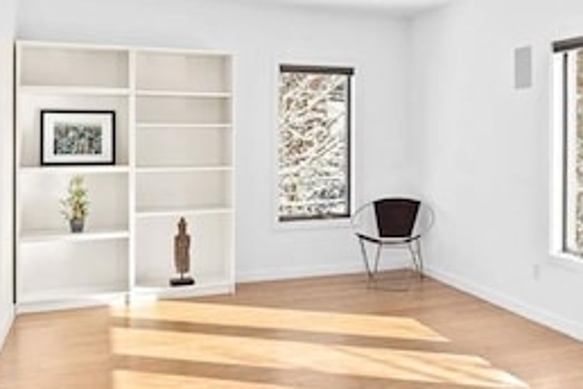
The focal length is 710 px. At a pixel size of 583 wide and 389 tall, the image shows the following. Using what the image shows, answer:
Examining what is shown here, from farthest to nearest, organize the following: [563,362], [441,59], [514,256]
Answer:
[441,59], [514,256], [563,362]

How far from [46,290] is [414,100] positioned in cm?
368

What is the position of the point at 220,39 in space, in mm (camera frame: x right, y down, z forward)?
(-621, -1411, 6435)

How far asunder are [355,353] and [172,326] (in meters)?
1.43

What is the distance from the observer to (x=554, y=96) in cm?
484

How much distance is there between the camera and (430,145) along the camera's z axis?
21.8 feet

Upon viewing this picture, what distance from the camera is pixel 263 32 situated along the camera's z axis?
655 centimetres

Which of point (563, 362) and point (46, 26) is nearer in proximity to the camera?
point (563, 362)

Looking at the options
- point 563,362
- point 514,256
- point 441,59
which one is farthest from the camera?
point 441,59

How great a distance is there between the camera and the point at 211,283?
20.6ft

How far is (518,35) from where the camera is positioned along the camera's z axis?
202 inches

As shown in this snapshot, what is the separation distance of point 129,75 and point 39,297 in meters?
1.85

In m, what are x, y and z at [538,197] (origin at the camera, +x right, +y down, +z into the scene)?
(1.82, 0.02, 5.00)

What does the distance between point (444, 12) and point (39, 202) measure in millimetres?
3810

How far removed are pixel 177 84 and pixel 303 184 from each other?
4.99 ft

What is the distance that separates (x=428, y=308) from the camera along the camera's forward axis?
5.59 meters

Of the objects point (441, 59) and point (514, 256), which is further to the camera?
point (441, 59)

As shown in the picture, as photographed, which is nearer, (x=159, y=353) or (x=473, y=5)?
(x=159, y=353)

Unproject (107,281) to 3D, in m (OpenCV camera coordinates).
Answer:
(-1.50, 0.70, 6.26)

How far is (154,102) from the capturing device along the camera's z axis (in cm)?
623

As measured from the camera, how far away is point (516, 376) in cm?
402

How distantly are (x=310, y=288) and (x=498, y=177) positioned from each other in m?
1.95

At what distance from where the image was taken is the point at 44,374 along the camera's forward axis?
4.38 metres
